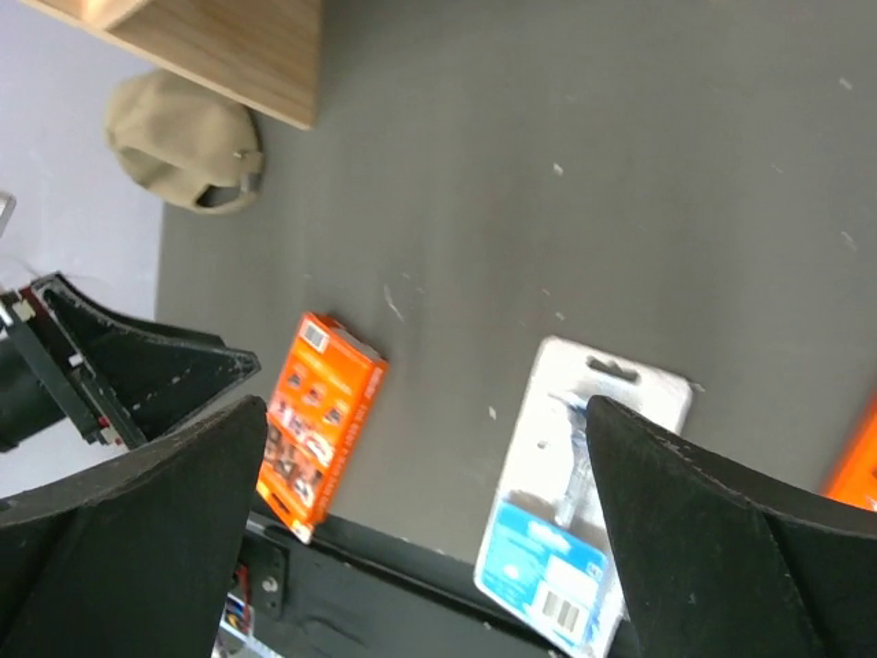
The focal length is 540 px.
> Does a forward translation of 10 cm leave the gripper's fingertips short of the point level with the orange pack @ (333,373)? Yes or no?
Yes
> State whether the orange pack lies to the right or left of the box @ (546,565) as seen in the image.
Left
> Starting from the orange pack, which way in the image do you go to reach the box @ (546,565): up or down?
Down
